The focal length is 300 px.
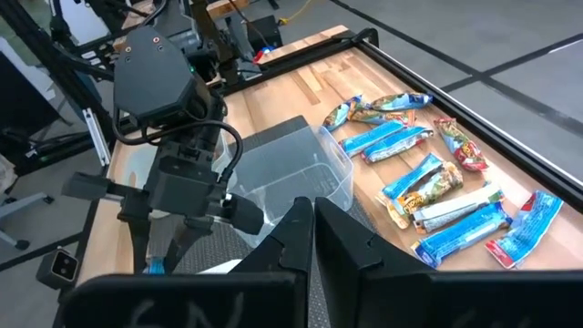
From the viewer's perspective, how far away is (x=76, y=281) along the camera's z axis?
0.494 m

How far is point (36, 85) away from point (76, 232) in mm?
2189

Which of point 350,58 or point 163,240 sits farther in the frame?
point 350,58

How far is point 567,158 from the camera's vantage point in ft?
4.519

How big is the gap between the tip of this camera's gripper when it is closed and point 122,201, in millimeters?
239

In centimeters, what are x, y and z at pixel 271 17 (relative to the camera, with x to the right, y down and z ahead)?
(-14.7, -112.9, 231.2)

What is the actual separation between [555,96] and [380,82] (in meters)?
1.672

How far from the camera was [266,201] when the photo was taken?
1.696 ft

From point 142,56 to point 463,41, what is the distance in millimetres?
2748

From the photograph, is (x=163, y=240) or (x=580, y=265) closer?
(x=580, y=265)

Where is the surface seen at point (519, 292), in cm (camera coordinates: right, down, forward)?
(2.7, 1.6, 3.5)

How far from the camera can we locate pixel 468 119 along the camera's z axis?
0.517 metres

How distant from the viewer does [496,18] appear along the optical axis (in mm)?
2484

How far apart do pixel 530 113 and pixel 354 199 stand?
5.705 feet

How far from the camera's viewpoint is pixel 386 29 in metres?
2.870

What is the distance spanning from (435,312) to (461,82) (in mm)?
2331

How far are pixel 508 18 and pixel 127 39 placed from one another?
122.97 inches

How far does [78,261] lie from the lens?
0.528m

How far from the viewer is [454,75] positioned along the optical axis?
6.782 ft

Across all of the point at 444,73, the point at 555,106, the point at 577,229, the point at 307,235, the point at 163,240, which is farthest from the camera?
the point at 444,73

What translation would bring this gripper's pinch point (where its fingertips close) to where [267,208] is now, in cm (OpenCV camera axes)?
(-4.9, 6.0, 39.7)

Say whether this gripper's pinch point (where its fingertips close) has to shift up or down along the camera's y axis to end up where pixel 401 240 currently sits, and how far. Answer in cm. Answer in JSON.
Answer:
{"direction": "down", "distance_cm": 8.9}

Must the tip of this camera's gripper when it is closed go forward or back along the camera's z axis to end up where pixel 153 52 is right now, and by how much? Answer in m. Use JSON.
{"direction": "forward", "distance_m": 0.129}

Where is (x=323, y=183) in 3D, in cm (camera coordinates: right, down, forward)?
(5.8, 3.7, 51.1)

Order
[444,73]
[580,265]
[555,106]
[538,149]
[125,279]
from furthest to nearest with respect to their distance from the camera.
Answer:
[444,73], [555,106], [538,149], [580,265], [125,279]

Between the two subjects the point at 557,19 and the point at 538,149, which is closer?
the point at 538,149

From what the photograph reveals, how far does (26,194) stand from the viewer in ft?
7.732
